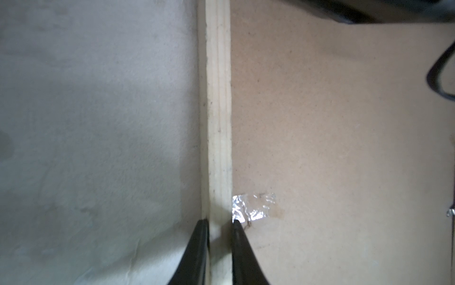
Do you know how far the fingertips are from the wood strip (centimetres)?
~11.5 cm.
